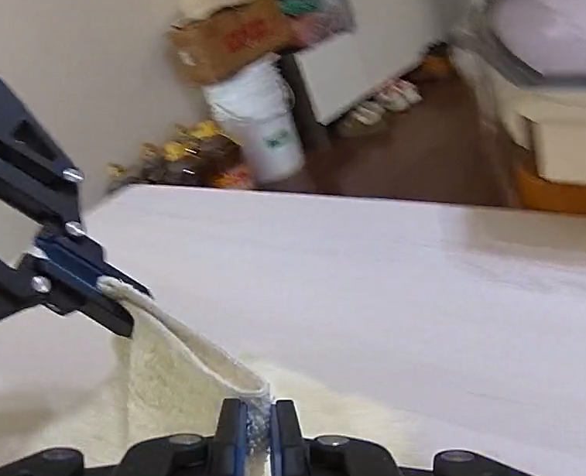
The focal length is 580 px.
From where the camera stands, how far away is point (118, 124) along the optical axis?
202.7 cm

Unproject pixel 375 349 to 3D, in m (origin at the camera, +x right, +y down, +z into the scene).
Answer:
(0.042, 0.056, 0.285)

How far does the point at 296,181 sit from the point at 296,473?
6.925 feet

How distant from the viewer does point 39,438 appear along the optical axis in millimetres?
297

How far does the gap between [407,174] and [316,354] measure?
5.741ft

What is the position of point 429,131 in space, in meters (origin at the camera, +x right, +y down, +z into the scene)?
(0.547, -0.431, 2.239)

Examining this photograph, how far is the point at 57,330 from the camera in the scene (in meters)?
0.409

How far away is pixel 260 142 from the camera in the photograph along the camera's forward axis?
7.009ft

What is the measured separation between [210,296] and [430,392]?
18.0cm

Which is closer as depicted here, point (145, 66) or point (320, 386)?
point (320, 386)

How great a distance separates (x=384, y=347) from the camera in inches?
11.18

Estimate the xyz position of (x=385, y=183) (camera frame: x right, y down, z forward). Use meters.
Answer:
(0.317, -0.188, 1.959)

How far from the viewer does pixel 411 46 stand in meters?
2.666

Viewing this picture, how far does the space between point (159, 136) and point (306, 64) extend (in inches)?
24.99

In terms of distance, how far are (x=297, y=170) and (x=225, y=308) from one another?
1926mm

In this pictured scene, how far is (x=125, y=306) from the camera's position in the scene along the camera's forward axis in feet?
0.800

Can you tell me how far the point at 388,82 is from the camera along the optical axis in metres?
2.571

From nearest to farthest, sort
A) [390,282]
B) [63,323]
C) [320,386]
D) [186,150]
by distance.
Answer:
[320,386], [390,282], [63,323], [186,150]

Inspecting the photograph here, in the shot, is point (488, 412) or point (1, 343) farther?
point (1, 343)

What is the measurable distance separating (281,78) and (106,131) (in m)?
0.705

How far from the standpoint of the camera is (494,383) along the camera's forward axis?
238 mm

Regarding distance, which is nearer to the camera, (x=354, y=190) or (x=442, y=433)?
(x=442, y=433)

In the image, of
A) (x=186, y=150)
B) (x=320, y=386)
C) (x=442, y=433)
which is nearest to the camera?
(x=442, y=433)
